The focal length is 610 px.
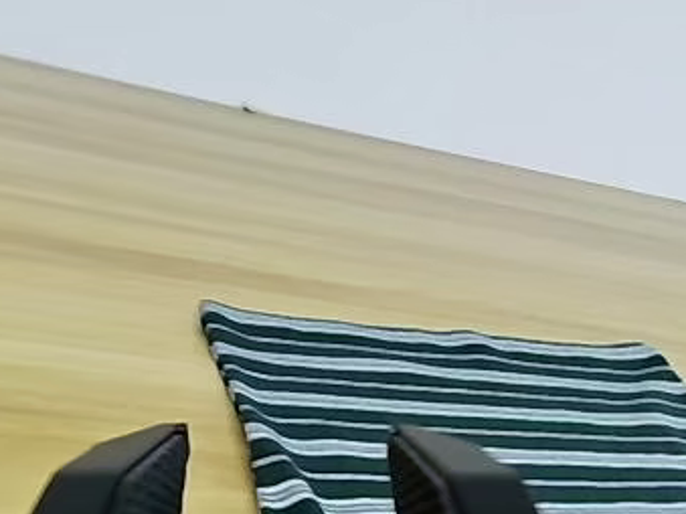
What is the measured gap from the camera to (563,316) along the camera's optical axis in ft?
1.565

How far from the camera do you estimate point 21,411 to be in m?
0.218

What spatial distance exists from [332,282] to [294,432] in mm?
176

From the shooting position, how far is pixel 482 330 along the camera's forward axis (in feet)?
1.357

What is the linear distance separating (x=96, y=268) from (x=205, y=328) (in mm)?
84

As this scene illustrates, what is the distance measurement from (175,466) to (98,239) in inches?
12.76

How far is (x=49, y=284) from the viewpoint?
0.312 metres

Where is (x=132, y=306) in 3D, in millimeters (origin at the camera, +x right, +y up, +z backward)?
(-112, -25, -318)

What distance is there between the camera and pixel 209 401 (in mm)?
262

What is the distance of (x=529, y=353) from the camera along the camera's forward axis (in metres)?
0.397

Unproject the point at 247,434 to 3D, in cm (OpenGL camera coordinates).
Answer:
(-3.9, -7.3, -24.3)

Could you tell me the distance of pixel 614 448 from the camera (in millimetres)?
319

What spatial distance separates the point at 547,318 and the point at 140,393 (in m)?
0.320

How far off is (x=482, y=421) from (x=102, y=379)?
0.612 feet

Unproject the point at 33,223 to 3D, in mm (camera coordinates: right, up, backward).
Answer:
(-193, 22, -374)

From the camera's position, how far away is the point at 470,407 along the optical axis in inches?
12.51

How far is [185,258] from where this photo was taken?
39.0cm

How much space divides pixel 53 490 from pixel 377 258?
1.412ft
